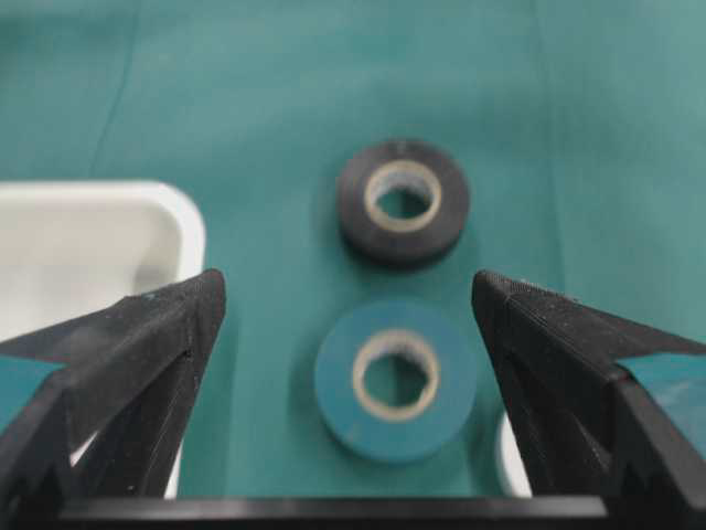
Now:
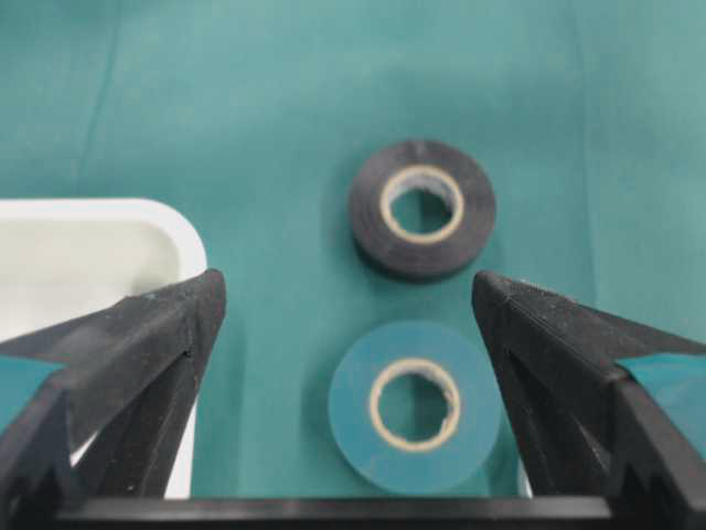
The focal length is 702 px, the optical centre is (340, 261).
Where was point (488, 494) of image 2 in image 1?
[466, 462]
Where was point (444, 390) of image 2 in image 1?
[423, 362]
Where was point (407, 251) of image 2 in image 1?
[389, 238]
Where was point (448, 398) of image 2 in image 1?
[427, 368]
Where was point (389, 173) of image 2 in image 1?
[374, 168]
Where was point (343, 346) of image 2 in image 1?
[329, 326]
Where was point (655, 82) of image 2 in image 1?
[616, 94]
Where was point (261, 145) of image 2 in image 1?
[255, 146]
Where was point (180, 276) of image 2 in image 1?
[177, 252]
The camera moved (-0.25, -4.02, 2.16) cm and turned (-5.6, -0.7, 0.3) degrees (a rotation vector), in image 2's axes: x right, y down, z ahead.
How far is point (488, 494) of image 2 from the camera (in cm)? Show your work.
In image 1: (466, 462)
Lens distortion: small
Without the rotation = (466, 462) rotated by (5.6, 0.7, -0.3) degrees = (473, 389)
Parallax in y = 389 - 494 = -105 px
Pixels from centre = 389 - 261 = 128 px
Depth = (focal length × move down - pixels from centre × move ahead) / parallax = (702 × (-4.02) - 128 × 2.16) / (-105) = (-2822.04 - 276.48) / (-105) = -3098.52 / (-105) = 29.5 cm
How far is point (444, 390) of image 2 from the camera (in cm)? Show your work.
In image 1: (423, 362)
Lens distortion: small
Without the rotation = (423, 362) rotated by (5.6, 0.7, -0.3) degrees = (431, 292)
Parallax in y = 292 - 390 = -98 px
Pixels from centre = 292 - 261 = 31 px
Depth = (focal length × move down - pixels from centre × move ahead) / parallax = (702 × (-4.02) - 31 × 2.16) / (-98) = (-2822.04 - 66.96) / (-98) = -2889 / (-98) = 29.5 cm
